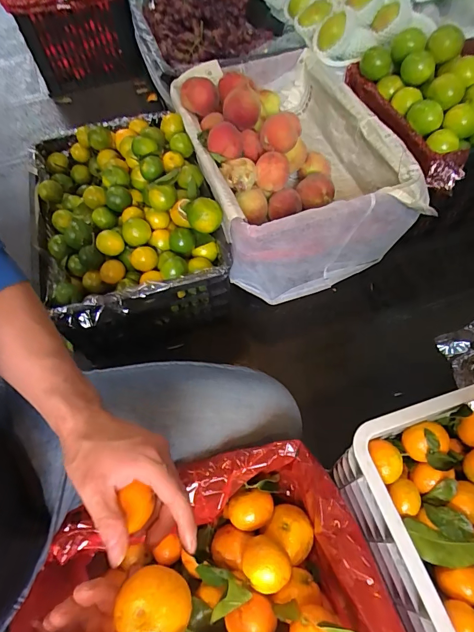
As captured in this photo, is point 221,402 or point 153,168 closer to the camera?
point 221,402

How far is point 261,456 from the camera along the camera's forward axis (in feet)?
1.498

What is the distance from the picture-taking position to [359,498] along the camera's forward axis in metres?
0.522

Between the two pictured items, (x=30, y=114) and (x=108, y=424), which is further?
(x=30, y=114)

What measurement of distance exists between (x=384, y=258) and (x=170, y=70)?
0.602 metres

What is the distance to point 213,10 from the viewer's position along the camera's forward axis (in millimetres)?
876

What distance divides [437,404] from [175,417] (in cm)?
32.7

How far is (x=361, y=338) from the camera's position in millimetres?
838

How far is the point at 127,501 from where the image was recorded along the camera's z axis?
0.332m

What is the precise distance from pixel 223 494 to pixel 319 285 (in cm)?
46.5

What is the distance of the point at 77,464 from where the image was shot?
0.329 m

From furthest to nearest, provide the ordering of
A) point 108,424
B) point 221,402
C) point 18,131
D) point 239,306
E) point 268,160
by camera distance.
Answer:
1. point 18,131
2. point 239,306
3. point 268,160
4. point 221,402
5. point 108,424

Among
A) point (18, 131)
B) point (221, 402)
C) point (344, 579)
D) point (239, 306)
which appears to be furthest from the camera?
point (18, 131)

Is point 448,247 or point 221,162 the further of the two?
point 448,247

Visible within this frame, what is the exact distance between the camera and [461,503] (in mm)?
461

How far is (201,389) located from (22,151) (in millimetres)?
991

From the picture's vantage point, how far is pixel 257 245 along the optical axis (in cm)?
65.4

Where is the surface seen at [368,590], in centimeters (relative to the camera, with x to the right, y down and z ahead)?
(13.2, 27.5, 38.7)

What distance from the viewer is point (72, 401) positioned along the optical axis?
0.358 m

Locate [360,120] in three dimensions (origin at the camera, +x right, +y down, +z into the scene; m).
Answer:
(0.242, -0.384, 0.756)

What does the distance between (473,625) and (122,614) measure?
0.352 meters

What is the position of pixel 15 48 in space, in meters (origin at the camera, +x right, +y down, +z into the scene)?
(-0.736, -0.887, 1.281)

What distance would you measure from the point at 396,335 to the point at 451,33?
59.8 cm
